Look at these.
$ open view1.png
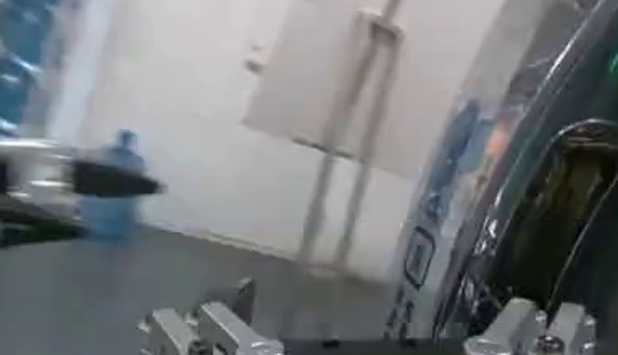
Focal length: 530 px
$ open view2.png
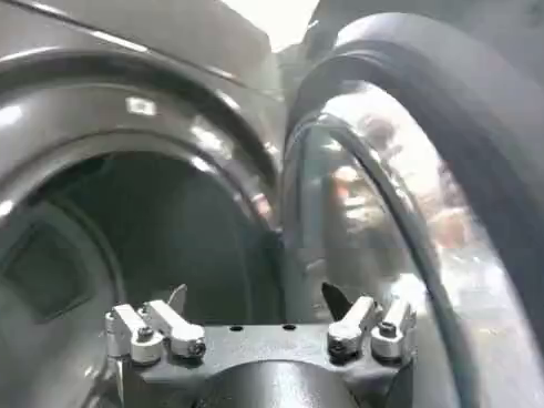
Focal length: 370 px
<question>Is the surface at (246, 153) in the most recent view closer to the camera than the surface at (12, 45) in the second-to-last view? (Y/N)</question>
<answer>Y</answer>
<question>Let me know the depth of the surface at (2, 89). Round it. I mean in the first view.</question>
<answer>1.9 m</answer>
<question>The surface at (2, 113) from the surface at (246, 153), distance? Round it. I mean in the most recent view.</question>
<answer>0.3 m</answer>
